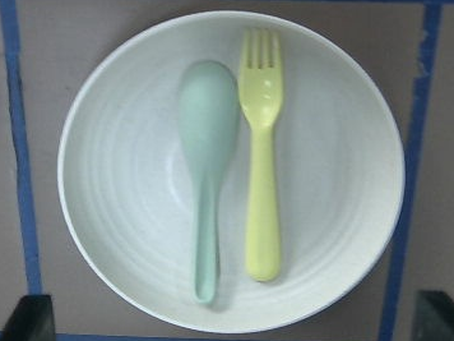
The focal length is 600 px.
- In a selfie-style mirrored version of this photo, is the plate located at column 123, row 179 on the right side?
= yes
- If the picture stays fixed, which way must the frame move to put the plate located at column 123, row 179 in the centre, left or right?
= left
